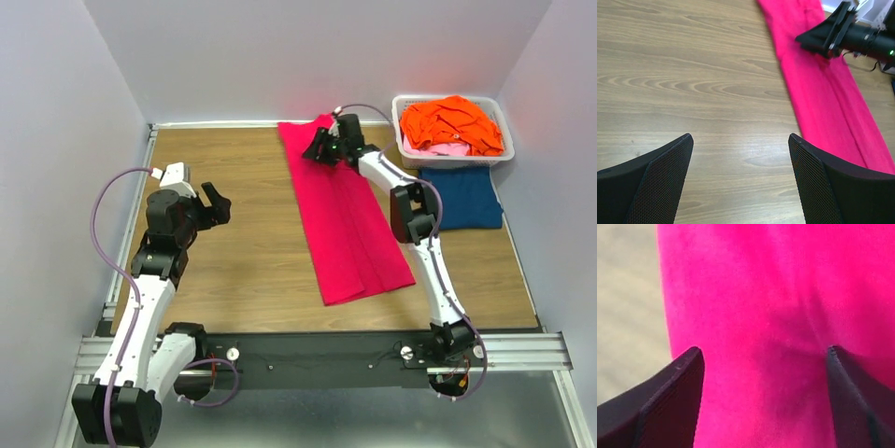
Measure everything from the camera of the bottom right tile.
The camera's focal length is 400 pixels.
Please tell me the depth of the spot at x=598, y=325 as seen from the camera.
Answer:
Around 10.6 inches.
From the camera's point of view, which is nearer: the spot at x=657, y=442 or the spot at x=737, y=409?
Answer:
The nearer one is the spot at x=657, y=442.
How far into the scene is the spot at x=845, y=271, counting from the camera?
Answer:
The depth is 5.4 inches.
What's the camera depth reading for the spot at x=820, y=359?
Answer:
Its depth is about 5.9 inches.
